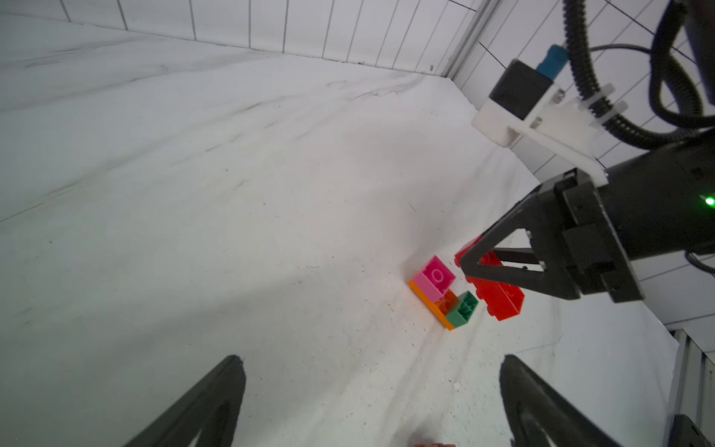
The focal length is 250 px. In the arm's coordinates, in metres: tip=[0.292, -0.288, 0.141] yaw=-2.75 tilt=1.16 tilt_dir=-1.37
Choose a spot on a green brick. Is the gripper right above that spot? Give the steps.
Green brick: pixel (463, 309)
Spot straight below the gripper: (303, 398)
Gap right in the picture: about 0.140 m
Gap up in the picture: about 0.071 m
Picture right, in the arm's axes = (cos(yaw), sin(yaw)) = (cos(-2.75), sin(-2.75)) = (-0.924, -0.382)
Picture up, in the arm's axes = (-sin(yaw), cos(yaw)) = (0.382, -0.924)
Move = gap right * picture right + gap up * picture up = 0.140 * (-0.924, -0.382) + 0.071 * (0.382, -0.924) = (-0.102, -0.119) m
New position = tip + move = (0.292, -0.288) + (-0.102, -0.119) = (0.190, -0.407) m
Length of the move = sqrt((-0.102)^2 + (-0.119)^2) = 0.157 m
Lined up (within 0.02 m)? 0.157 >= 0.02, so no
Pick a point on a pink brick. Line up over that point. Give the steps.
Pink brick: pixel (433, 275)
Spot straight below the gripper: (303, 398)
Gap right in the picture: about 0.109 m
Gap up in the picture: about 0.100 m
Picture right, in the arm's axes = (cos(yaw), sin(yaw)) = (cos(-2.75), sin(-2.75)) = (-0.924, -0.382)
Picture up, in the arm's axes = (-sin(yaw), cos(yaw)) = (0.382, -0.924)
Move = gap right * picture right + gap up * picture up = 0.109 * (-0.924, -0.382) + 0.100 * (0.382, -0.924) = (-0.063, -0.134) m
New position = tip + move = (0.292, -0.288) + (-0.063, -0.134) = (0.229, -0.422) m
Length of the move = sqrt((-0.063)^2 + (-0.134)^2) = 0.148 m
Lined up before the move (within 0.02 m)? 0.148 >= 0.02, so no
